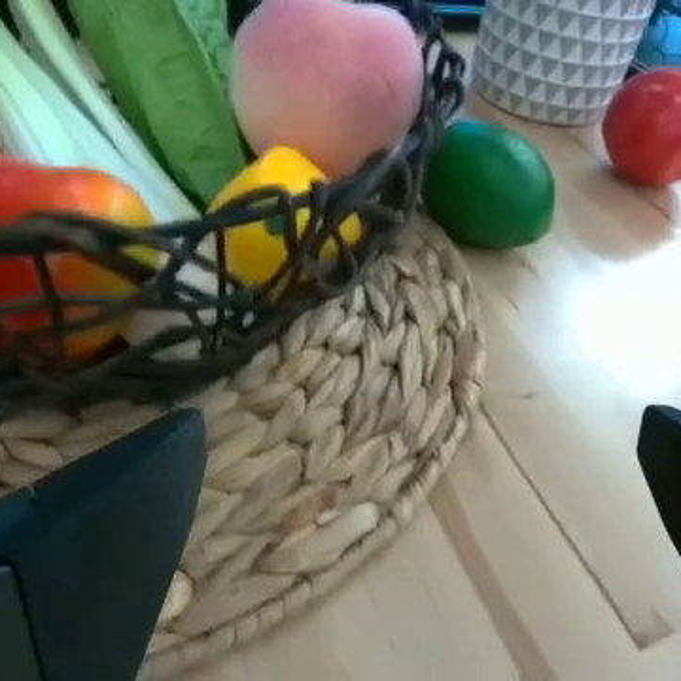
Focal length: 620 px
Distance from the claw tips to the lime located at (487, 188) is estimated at 0.241 m.
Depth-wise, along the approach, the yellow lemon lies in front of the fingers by 0.077 m.
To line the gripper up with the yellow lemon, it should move 0.047 m left and 0.020 m up.
